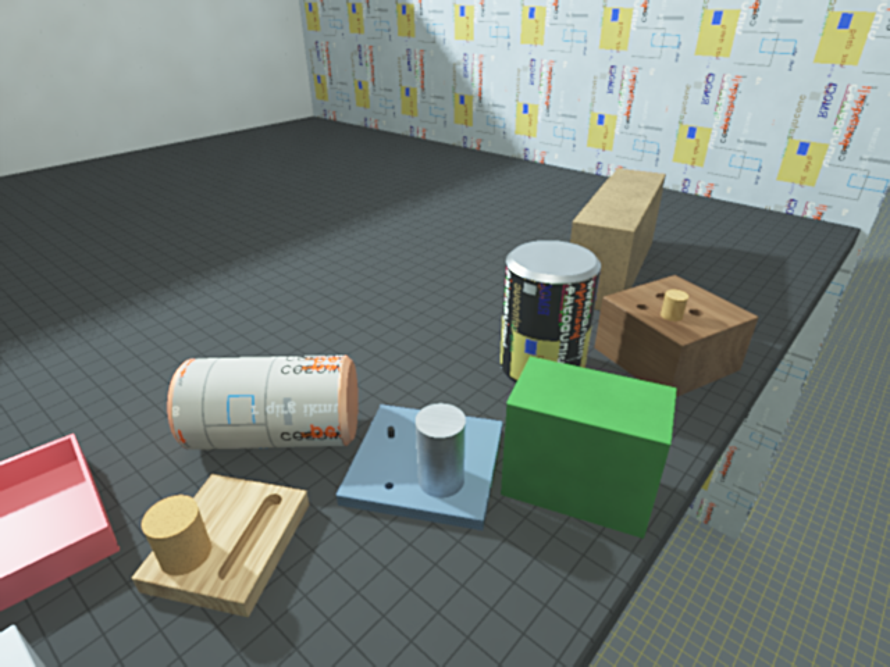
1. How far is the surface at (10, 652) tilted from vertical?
90°
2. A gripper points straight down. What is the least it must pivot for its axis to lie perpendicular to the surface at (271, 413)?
65°
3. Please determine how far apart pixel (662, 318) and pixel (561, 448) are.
0.19 metres
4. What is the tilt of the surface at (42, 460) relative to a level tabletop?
90°
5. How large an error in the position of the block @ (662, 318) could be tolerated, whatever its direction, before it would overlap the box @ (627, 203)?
0.03 metres
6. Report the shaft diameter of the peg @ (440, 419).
0.03 metres
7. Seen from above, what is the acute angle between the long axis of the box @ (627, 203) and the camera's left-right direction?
63°
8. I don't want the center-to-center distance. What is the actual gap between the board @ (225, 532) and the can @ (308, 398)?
0.02 metres
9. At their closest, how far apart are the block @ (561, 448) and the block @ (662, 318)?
0.09 metres
